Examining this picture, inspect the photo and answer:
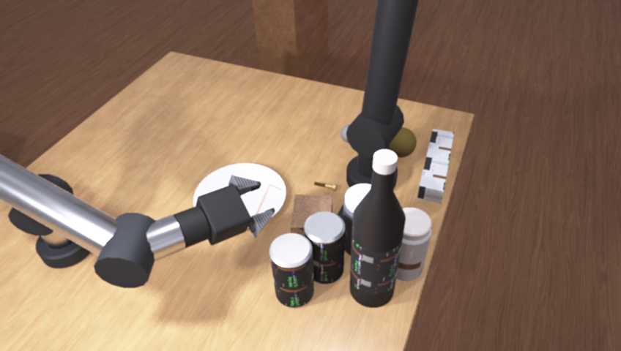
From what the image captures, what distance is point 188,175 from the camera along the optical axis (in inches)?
40.90

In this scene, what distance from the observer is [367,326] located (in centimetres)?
76.9

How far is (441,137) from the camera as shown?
3.442 ft

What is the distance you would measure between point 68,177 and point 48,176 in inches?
9.58

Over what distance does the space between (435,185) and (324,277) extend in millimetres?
303

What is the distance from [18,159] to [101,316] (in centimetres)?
163.8

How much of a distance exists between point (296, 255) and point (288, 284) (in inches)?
2.10

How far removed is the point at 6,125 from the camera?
7.499 ft

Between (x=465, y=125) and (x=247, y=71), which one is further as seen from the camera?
(x=247, y=71)

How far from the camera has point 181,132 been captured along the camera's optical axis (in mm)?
1150

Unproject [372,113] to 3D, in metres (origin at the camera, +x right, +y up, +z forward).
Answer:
(0.111, 0.111, 0.856)

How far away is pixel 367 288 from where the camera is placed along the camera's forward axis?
756 mm

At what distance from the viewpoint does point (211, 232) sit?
71.6cm

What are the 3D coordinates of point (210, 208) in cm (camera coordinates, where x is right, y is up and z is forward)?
(-14.9, -5.0, 71.0)

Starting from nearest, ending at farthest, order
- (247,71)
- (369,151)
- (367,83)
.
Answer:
(367,83) → (369,151) → (247,71)

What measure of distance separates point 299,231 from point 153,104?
0.619 metres

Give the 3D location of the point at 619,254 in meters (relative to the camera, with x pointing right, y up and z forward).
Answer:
(1.063, -0.271, 1.640)

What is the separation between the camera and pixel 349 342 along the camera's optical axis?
29.51 inches

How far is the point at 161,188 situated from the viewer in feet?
3.325

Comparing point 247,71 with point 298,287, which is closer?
point 298,287

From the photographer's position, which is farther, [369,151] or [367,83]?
[369,151]

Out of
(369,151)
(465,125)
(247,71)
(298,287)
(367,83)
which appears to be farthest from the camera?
(247,71)

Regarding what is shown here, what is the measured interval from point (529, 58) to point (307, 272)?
91.60 inches
